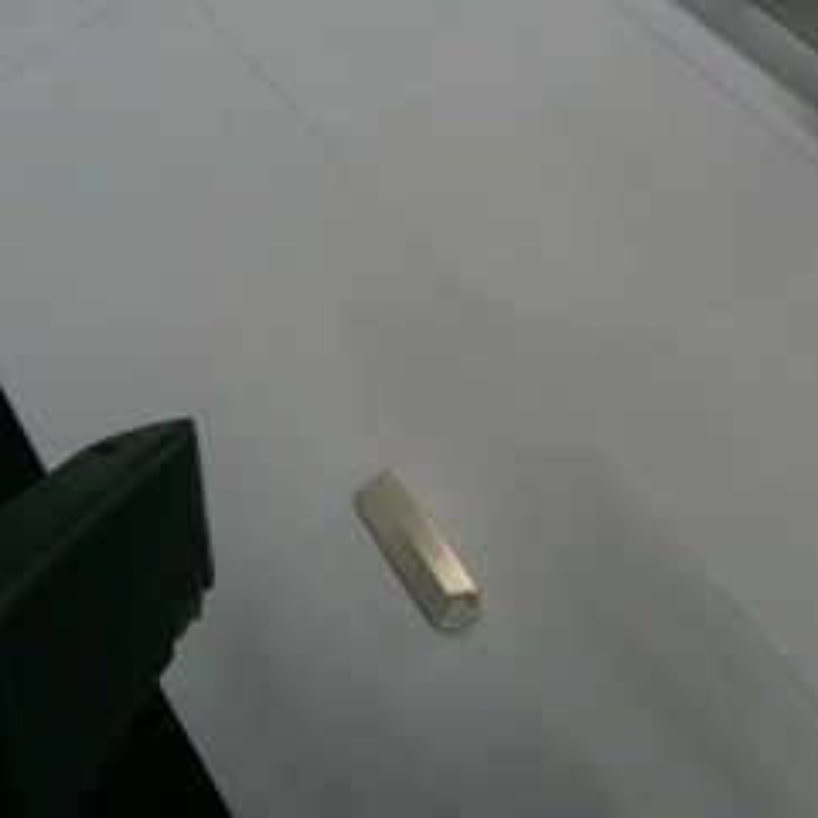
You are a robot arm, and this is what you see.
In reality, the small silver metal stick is 0.014 m wide.
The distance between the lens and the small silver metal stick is 0.165 m.
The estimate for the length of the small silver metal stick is 0.038 m.
